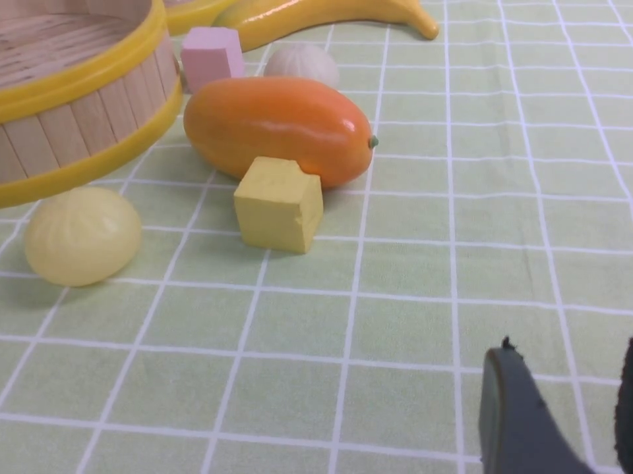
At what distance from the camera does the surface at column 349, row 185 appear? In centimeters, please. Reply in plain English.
The depth is 35.4 cm.

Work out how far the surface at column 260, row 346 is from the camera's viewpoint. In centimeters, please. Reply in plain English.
It's 27.2 cm away.

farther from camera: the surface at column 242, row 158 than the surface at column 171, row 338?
Yes.

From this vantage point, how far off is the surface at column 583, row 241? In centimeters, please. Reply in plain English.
It's roughly 30.8 cm from the lens.

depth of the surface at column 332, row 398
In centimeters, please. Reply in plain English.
Around 25.0 cm.

